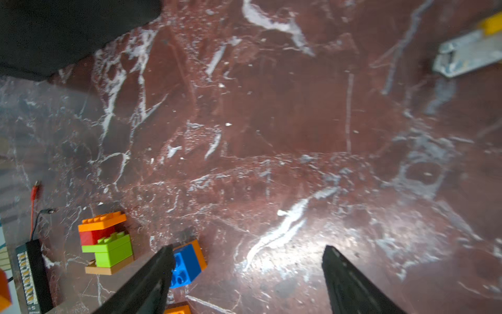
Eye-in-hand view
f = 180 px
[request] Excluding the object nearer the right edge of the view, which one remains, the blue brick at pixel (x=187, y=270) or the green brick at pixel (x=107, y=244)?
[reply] the green brick
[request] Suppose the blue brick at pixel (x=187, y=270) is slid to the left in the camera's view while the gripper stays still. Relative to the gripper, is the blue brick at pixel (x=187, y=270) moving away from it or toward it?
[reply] away from it
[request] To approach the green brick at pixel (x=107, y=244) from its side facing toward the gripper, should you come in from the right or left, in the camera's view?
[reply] right
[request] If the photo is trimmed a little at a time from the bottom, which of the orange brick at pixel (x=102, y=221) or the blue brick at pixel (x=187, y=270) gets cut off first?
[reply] the blue brick
